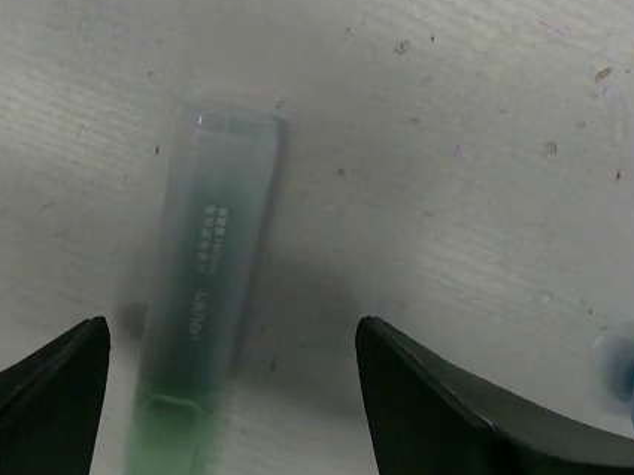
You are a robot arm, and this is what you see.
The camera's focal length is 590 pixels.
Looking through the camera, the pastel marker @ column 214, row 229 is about 14 cm away.
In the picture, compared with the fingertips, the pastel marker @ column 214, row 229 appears higher.
